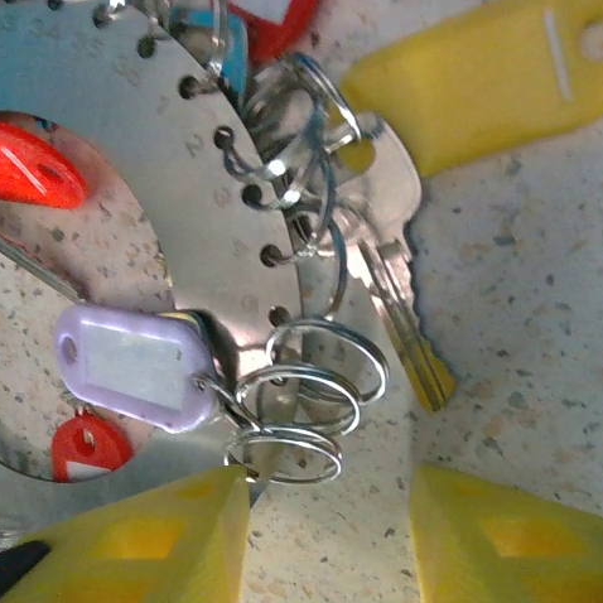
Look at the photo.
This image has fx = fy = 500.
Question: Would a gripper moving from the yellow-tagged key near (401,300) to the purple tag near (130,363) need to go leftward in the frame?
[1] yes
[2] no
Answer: [1] yes

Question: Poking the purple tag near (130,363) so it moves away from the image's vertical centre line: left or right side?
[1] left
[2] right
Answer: [2] right

